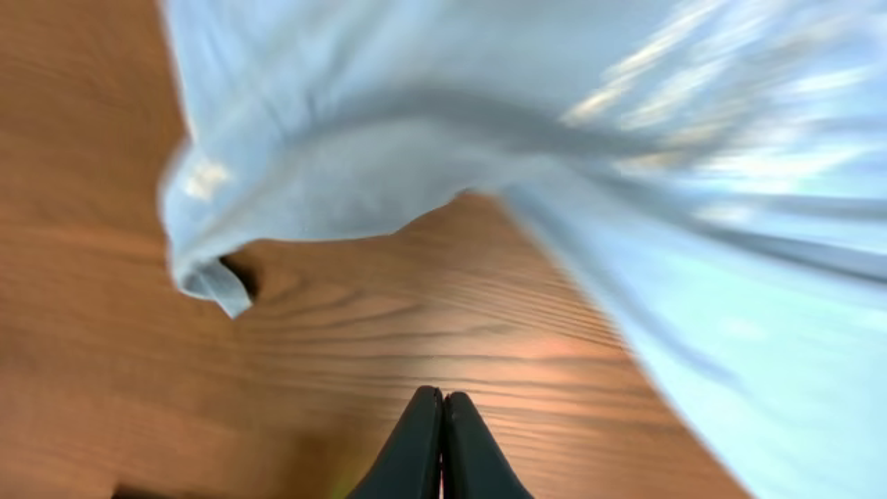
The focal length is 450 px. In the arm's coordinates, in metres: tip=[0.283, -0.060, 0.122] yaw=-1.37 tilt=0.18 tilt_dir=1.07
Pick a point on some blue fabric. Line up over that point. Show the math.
Blue fabric: at (667, 125)
Where the gripper would land: (481, 229)
Offset right in the picture ~ 0.078 m
Offset up in the picture ~ 0.052 m
Picture right, in the arm's axes = (cos(yaw), sin(yaw)) = (cos(-1.37), sin(-1.37)) = (0.199, -0.980)
Picture up, in the arm's axes = (-sin(yaw), cos(yaw)) = (0.980, 0.199)
Move = offset right * picture right + offset up * picture up = 0.078 * (0.199, -0.980) + 0.052 * (0.980, 0.199) = (0.066, -0.066) m
Goal = tip + move = (0.283, -0.060) + (0.066, -0.066) = (0.349, -0.126) m
Distance to move = sqrt(0.066**2 + (-0.066)**2) = 0.093 m
Lined up before moving (within 0.02 m)? 0.093 >= 0.02, so no
